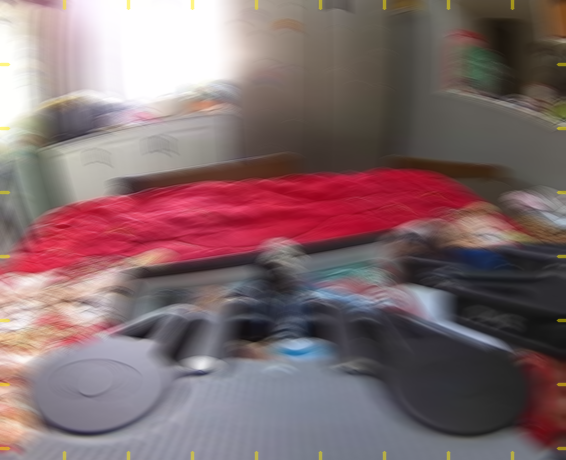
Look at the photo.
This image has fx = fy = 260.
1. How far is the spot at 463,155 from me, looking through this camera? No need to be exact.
about 959 millimeters
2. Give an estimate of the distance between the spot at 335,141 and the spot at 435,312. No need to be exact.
about 1254 millimeters
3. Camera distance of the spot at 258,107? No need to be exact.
about 1198 millimeters
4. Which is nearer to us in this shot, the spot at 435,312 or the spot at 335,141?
the spot at 435,312
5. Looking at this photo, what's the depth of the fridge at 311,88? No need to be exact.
about 1192 millimeters
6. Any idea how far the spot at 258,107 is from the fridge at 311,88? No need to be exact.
about 284 millimeters
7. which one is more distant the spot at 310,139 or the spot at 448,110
the spot at 310,139
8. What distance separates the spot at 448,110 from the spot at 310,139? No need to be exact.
about 739 millimeters
